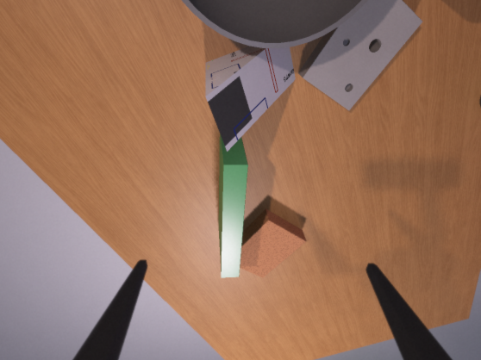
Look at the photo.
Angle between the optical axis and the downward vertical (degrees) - 33°
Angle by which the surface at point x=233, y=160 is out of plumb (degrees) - 1°
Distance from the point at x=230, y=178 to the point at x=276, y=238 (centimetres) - 21.3 cm
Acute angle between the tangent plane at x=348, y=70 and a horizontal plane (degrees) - 0°
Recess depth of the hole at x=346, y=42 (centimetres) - 0.5 cm
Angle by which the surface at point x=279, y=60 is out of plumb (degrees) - 38°
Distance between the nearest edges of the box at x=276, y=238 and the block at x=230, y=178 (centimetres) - 2.0 cm
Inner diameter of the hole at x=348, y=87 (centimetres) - 1.0 cm
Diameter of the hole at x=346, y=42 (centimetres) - 0.8 cm
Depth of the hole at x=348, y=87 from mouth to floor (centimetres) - 0.8 cm
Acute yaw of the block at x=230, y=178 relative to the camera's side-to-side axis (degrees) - 87°
